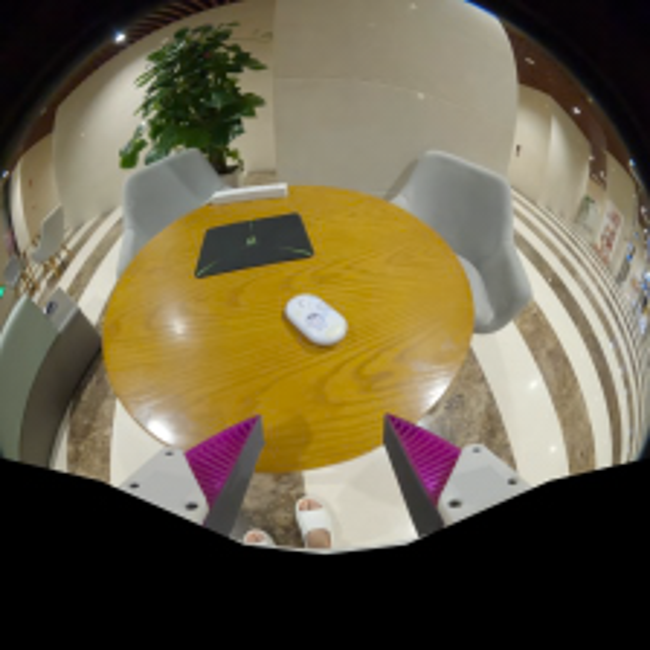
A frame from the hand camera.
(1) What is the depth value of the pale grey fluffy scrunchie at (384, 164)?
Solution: Not in view
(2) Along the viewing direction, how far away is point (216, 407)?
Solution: Approximately 0.299 m
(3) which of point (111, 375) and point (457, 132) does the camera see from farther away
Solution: Point (457, 132)
